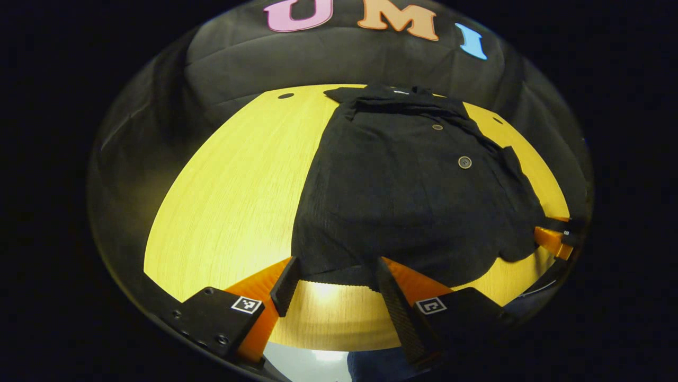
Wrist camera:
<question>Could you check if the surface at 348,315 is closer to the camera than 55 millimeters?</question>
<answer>nope</answer>
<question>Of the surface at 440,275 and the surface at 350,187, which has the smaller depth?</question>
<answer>the surface at 440,275</answer>
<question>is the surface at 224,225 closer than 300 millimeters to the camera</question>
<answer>yep</answer>
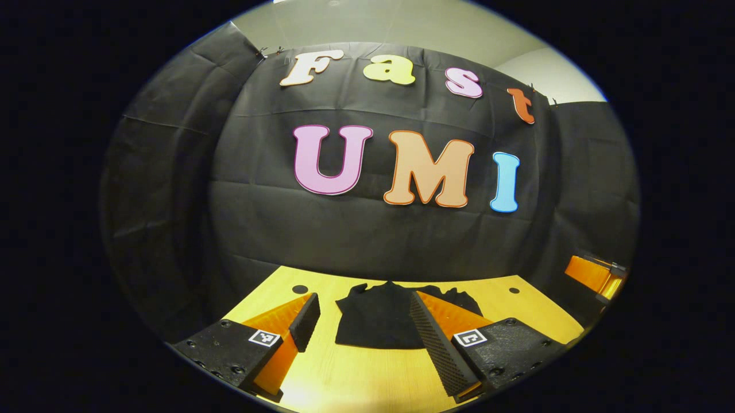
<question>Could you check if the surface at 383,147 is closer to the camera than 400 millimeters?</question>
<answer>nope</answer>
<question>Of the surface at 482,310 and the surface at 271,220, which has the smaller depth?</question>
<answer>the surface at 482,310</answer>
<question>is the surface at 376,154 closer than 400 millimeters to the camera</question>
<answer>nope</answer>
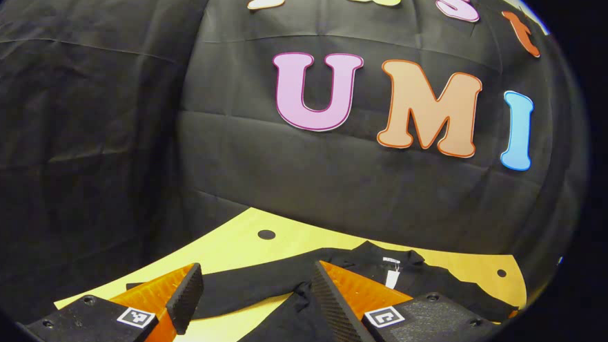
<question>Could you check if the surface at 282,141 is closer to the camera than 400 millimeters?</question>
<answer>nope</answer>
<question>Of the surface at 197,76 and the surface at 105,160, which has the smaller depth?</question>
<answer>the surface at 105,160</answer>
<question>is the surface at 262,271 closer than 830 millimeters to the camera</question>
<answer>yep</answer>
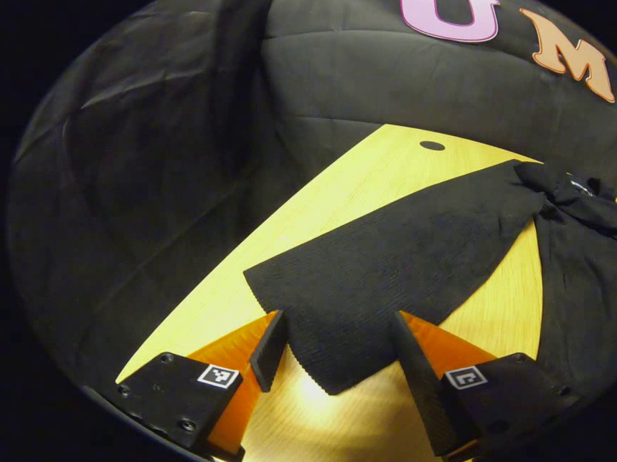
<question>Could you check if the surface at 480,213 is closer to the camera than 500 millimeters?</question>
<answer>yep</answer>
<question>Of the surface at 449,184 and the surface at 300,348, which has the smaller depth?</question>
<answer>the surface at 300,348</answer>
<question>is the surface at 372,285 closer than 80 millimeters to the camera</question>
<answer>nope</answer>
